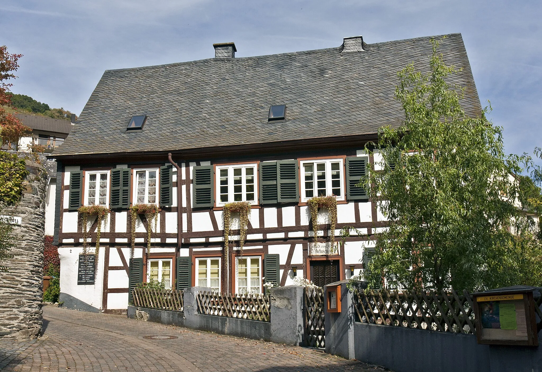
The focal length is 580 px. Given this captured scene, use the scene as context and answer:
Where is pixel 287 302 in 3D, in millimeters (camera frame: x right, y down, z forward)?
(333, 2351, 11641)

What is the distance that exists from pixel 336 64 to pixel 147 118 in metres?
7.32

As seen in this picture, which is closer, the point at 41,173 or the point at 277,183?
the point at 41,173

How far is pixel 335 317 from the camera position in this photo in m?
10.2

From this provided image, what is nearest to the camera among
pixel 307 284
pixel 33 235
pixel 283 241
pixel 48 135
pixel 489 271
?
pixel 489 271

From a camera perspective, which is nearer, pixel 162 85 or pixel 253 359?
pixel 253 359

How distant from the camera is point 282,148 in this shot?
17.5 metres

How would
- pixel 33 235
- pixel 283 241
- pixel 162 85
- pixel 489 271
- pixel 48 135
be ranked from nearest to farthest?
pixel 489 271 < pixel 33 235 < pixel 283 241 < pixel 162 85 < pixel 48 135

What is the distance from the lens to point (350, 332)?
9852mm

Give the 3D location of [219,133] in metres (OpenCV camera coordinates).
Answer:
(-1.67, -1.71, 18.77)

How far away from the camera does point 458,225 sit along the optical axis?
8742 millimetres

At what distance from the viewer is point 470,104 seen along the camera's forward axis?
17984 millimetres

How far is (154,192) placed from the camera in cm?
1842

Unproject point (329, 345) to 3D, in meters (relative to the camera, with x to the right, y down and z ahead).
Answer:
(1.05, 2.89, 10.47)

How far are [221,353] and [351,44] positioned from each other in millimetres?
15244

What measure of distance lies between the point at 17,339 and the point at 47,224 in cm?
2275

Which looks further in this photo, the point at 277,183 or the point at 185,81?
the point at 185,81

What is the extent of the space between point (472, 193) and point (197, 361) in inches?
206

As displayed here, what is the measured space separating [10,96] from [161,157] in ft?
29.6

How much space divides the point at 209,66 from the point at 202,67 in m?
0.29

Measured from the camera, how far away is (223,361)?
31.8ft

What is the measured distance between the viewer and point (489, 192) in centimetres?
923

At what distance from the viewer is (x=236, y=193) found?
58.6ft
